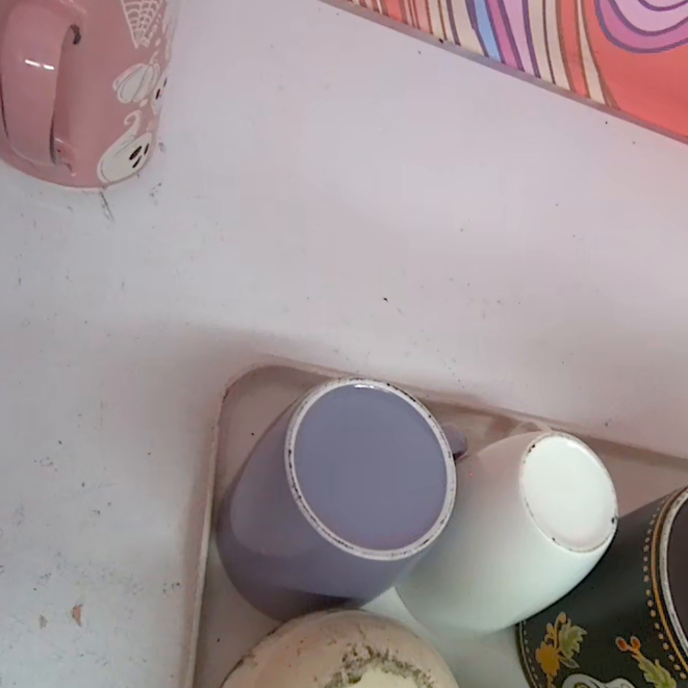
**Which half, top or bottom, does the black mug located at (680, 641) occupy after the frame is given a three-quarter turn clockwise?**
top

**If the image were flipped so that up becomes down, which side of the black mug located at (680, 641) would the white mug located at (519, 545) be on, left or right?**
left

**If this photo were printed on thin paper and held up to a light, would the white mug located at (519, 545) look to the right or left of the purple mug located at (339, 502) when seen from the front?**
right

